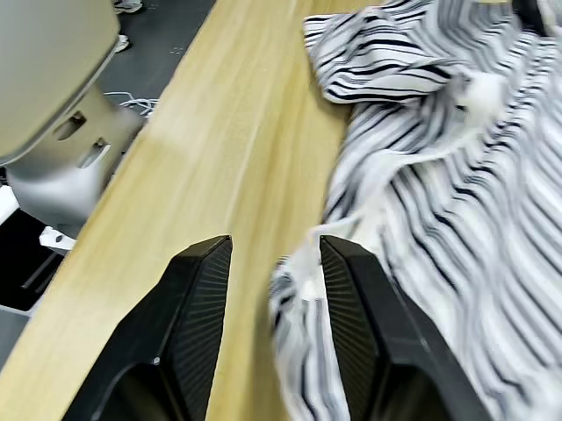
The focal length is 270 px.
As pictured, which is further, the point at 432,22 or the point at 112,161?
the point at 432,22

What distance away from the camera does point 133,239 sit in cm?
17.0

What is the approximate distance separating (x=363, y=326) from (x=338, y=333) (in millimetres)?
21

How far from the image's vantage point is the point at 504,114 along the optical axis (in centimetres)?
18.8

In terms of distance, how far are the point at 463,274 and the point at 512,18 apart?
0.910ft

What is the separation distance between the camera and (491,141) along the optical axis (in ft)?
0.586

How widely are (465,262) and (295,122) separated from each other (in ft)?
0.493

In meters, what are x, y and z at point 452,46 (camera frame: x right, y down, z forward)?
(0.150, -0.157, 0.232)

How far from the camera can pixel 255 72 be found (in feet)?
0.805

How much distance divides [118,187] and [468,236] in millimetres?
226

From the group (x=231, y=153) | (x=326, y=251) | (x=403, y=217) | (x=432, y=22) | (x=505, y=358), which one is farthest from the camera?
(x=432, y=22)

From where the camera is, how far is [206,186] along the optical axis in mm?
186

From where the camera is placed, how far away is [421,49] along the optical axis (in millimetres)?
217

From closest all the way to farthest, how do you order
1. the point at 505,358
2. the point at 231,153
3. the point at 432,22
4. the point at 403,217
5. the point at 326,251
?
the point at 326,251 → the point at 505,358 → the point at 403,217 → the point at 231,153 → the point at 432,22

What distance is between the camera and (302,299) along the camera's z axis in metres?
0.142

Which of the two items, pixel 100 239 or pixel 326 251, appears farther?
pixel 100 239

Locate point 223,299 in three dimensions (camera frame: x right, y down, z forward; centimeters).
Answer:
(-1.9, 2.5, 9.0)

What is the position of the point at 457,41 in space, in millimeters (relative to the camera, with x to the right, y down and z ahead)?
(157, -164, 235)

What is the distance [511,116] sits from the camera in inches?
7.34

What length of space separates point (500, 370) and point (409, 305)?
0.109 m

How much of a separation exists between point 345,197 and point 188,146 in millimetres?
126

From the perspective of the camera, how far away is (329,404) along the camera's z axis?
119 millimetres

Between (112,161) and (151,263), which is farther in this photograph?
(112,161)
